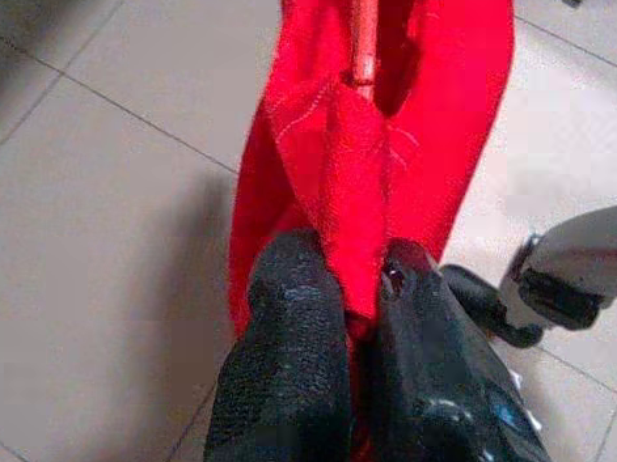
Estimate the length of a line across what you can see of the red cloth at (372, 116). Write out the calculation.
True size ~ 5.7 cm
Opposite edges: (262, 96), (485, 138)
Size in pixels = sqrt((485 - 262)**2 + (138 - 96)**2) = 227 px
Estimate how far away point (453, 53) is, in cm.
13.6
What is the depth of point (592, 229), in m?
0.461
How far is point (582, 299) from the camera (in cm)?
51.3
